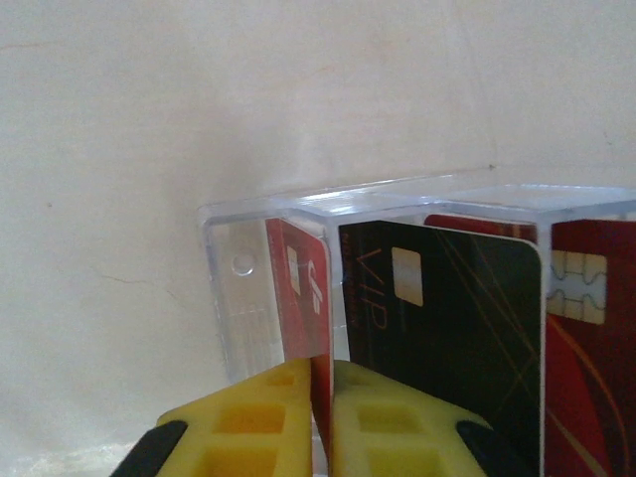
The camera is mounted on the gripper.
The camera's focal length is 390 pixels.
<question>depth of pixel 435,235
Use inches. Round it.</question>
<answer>Around 3 in.</answer>
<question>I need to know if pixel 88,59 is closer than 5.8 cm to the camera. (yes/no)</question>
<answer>No.</answer>
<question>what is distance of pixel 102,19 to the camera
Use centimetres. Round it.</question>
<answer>Around 10 cm.</answer>
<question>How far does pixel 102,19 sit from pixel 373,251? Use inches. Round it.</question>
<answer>Around 4 in.</answer>
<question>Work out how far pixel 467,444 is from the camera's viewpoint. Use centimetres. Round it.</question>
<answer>Around 6 cm.</answer>
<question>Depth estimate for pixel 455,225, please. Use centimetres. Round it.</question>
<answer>Around 6 cm.</answer>
